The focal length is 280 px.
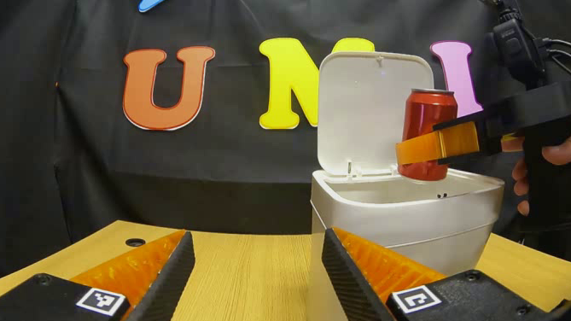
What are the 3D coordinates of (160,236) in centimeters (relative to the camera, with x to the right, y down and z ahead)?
(-32.1, 23.8, 64.3)

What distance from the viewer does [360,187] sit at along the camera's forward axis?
1.204 ft

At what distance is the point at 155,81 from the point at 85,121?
26.5cm

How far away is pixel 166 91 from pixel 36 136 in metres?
0.450

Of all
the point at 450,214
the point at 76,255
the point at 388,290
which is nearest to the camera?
the point at 388,290

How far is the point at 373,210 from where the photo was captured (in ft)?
0.635

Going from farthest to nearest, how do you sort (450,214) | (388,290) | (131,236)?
(131,236) → (450,214) → (388,290)

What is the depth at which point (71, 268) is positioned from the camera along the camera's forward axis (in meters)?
0.382

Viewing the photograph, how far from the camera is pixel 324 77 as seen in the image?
340 millimetres

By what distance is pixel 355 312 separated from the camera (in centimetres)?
9.6

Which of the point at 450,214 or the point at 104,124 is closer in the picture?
the point at 450,214

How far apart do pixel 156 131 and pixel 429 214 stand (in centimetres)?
68.4

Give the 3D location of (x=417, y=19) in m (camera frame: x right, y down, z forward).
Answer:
(0.431, -0.478, 0.674)

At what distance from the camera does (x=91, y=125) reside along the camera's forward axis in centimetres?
65.1

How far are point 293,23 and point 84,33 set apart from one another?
66.4 centimetres

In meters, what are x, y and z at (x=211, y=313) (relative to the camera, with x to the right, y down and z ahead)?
(-0.110, 0.287, 0.365)

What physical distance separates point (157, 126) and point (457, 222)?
0.710m

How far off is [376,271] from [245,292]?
0.411m

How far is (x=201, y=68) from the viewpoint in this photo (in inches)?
26.42

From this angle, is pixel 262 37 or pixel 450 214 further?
pixel 262 37

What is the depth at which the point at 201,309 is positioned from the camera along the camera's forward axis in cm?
37.2

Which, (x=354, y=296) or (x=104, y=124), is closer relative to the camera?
(x=354, y=296)

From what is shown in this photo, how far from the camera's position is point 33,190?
1.793 feet
